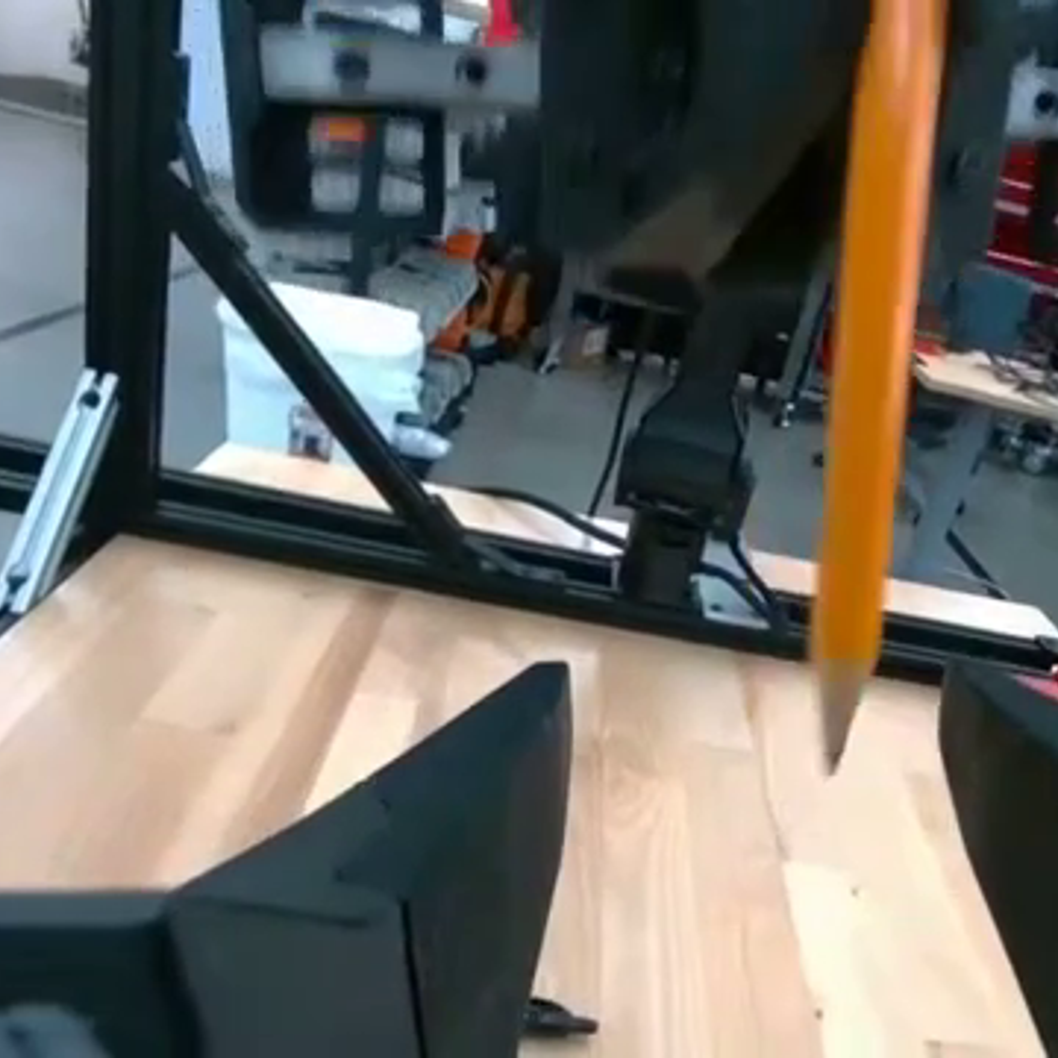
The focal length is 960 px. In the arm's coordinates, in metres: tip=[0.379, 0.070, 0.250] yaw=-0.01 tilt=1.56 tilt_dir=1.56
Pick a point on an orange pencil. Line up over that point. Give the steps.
Orange pencil: pixel (903, 57)
Where the gripper would land: (753, 697)
Gap right in the picture ≈ -0.002 m
Gap up in the picture ≈ 0.006 m
Picture right, in the arm's axes = (cos(yaw), sin(yaw)) = (cos(-0.01), sin(-0.01)) = (1.000, -0.010)
Picture up, in the arm's axes = (-sin(yaw), cos(yaw)) = (0.010, 1.000)
Move = gap right * picture right + gap up * picture up = -0.002 * (1.000, -0.010) + 0.006 * (0.010, 1.000) = (-0.002, 0.006) m
New position = tip + move = (0.379, 0.070) + (-0.002, 0.006) = (0.377, 0.076) m
Distance to move = sqrt((-0.002)^2 + 0.006^2) = 0.006 m
Already lined up (within 0.02 m)? 0.006 < 0.02, so yes
